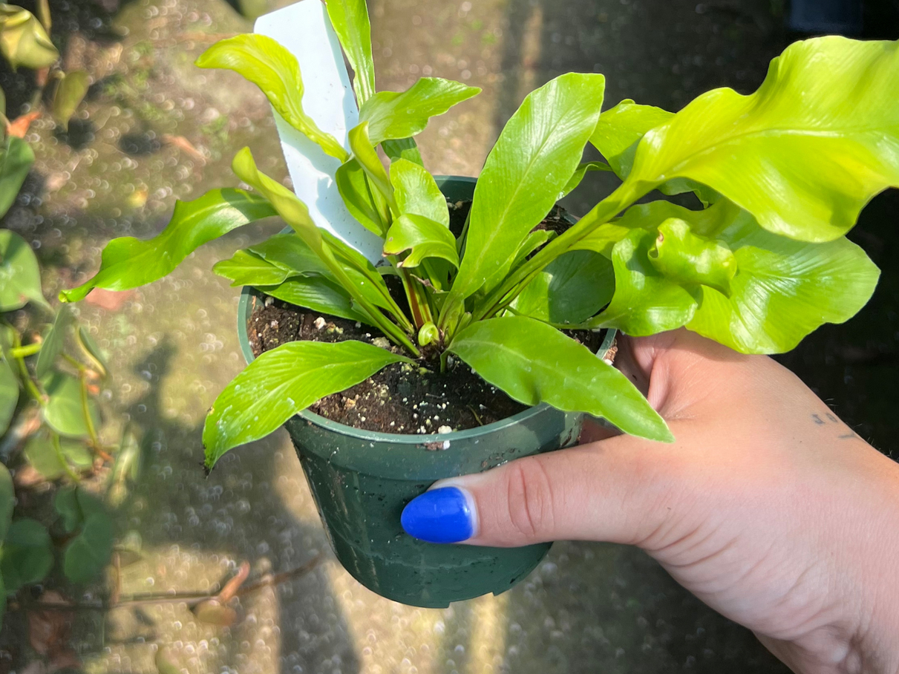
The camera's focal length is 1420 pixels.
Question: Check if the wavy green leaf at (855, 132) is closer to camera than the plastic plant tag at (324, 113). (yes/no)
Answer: Yes

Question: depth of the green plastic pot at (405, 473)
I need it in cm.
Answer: 36.4 centimetres from the camera.

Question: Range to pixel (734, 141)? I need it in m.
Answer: Somewhere near 0.323 metres.

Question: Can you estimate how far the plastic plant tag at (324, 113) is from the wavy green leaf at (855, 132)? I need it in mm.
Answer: I get 140 millimetres.

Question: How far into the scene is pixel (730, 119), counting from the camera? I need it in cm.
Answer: Depth: 32.6 centimetres.

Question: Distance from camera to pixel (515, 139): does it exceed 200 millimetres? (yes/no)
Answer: Yes

